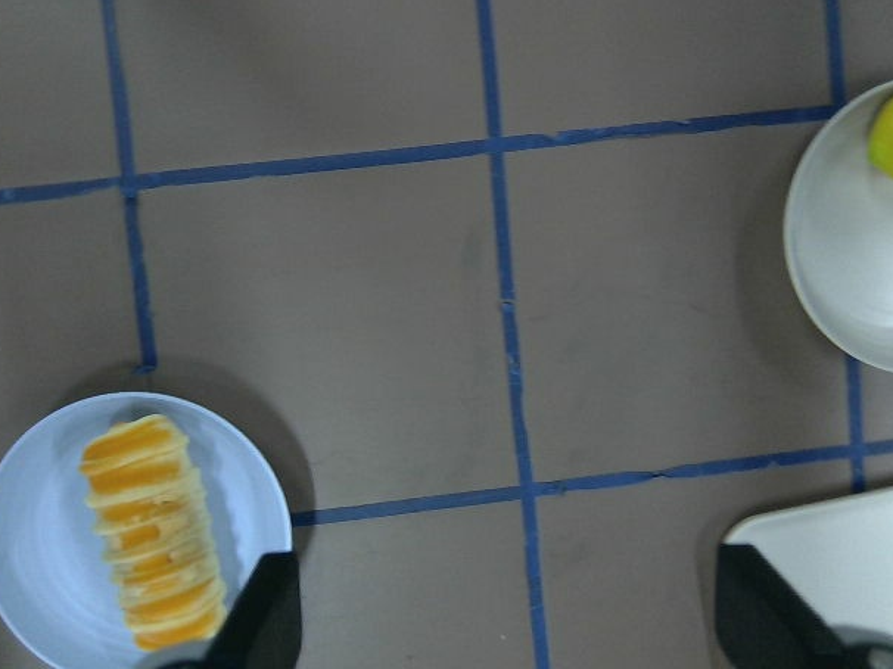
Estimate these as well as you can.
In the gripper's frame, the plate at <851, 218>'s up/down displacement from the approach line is 9 cm up.
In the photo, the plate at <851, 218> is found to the right of the gripper.
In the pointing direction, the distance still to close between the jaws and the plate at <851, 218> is 32 cm.
